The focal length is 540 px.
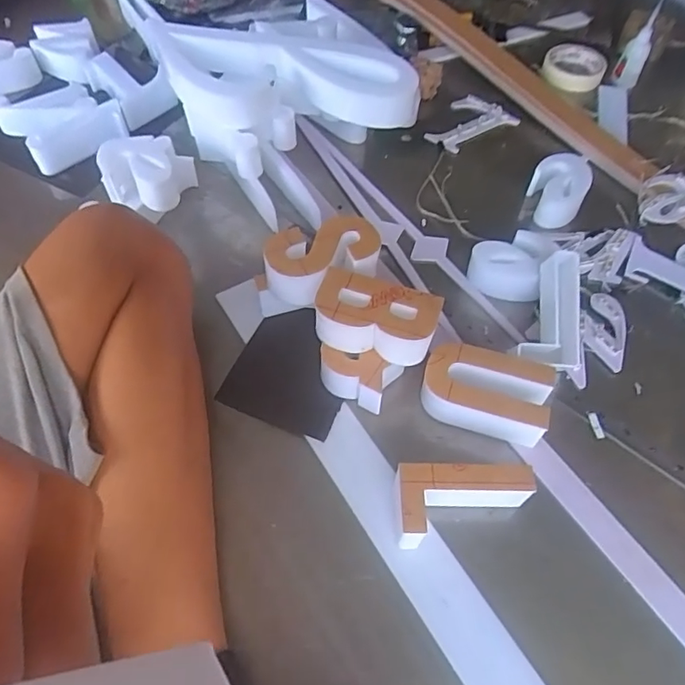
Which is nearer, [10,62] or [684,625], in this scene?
[684,625]

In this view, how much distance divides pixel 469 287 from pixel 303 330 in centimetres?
19.3

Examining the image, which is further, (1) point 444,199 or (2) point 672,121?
(2) point 672,121

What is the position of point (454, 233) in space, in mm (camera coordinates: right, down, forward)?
(134, -130, 643)

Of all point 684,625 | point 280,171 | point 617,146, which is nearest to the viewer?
point 684,625

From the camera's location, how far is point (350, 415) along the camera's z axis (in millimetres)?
511

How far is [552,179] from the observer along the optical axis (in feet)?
2.157

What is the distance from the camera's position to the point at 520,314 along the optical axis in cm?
58.9

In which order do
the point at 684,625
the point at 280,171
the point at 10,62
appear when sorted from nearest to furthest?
the point at 684,625, the point at 280,171, the point at 10,62

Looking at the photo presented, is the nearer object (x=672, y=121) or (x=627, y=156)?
(x=627, y=156)

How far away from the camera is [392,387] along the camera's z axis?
1.756 feet

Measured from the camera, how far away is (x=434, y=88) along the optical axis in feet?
2.563

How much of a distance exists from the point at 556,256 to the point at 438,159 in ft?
0.827

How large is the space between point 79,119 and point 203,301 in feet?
1.107

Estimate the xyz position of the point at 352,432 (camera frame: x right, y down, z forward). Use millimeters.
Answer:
(9, 84, 503)

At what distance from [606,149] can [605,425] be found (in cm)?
39.9

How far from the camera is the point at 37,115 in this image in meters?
0.723

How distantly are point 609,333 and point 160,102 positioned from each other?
2.108 feet

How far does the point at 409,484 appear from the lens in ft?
1.410

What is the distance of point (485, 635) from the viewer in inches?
16.12

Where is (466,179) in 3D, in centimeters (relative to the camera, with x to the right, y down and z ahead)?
(16.2, -21.3, 70.7)

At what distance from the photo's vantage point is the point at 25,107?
73.3cm

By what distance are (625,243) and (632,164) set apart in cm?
12.8
